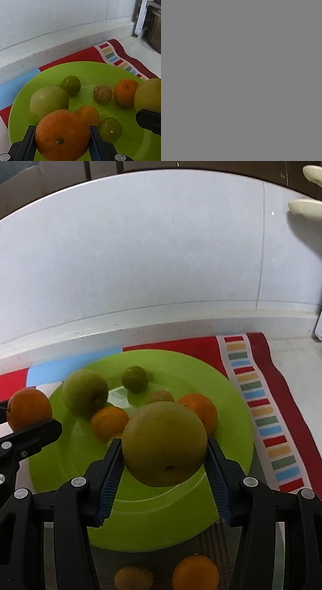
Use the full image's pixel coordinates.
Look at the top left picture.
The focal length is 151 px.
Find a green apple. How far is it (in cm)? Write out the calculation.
Pixel: (48, 101)
Opposite edges: (29, 111), (66, 93)
Apparent size = sqrt((66 - 29)^2 + (111 - 93)^2) = 41 px
Real size: about 4.7 cm
Depth = focal length * real size / apparent size = 151 * 4.7 / 41 = 17.3 cm
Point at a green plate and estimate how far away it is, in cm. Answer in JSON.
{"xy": [137, 145], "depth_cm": 16.5}
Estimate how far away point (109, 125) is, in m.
0.16
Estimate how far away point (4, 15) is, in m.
0.18
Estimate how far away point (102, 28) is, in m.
0.32
